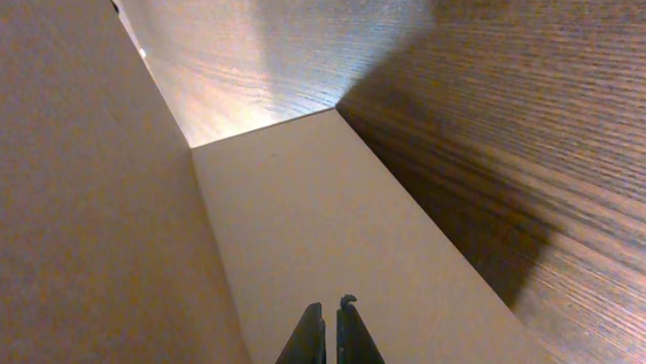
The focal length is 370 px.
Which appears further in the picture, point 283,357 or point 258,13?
point 258,13

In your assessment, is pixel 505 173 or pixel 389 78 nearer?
pixel 505 173

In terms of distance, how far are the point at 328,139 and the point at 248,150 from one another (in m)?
0.048

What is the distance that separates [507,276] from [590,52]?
4.53 inches

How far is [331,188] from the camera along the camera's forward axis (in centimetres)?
18.6

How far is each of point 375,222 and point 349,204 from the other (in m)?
0.017

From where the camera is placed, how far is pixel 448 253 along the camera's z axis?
14.6 cm

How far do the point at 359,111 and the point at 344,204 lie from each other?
0.081m

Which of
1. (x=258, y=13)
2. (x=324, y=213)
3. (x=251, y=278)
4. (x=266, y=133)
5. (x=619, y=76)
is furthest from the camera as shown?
(x=258, y=13)

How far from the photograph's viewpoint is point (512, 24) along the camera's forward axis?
0.130m

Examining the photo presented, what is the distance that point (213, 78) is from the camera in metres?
0.477

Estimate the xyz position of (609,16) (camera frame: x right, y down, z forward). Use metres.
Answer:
(0.083, -0.048, 0.105)

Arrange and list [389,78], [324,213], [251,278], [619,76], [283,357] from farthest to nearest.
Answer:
[389,78]
[324,213]
[251,278]
[619,76]
[283,357]

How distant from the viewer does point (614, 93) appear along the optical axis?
4.41 inches

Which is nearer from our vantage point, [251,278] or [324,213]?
[251,278]

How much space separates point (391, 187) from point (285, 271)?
67mm

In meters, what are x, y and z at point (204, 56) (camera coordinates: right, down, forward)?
(-0.147, -0.156, 0.468)

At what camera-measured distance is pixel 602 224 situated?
133 mm

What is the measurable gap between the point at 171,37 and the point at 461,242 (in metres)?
0.539

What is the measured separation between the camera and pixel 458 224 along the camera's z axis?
0.658 ft

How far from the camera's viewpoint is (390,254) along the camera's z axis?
0.487ft

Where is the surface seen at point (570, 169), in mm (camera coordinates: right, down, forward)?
(92, -5, 134)

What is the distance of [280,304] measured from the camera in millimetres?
135
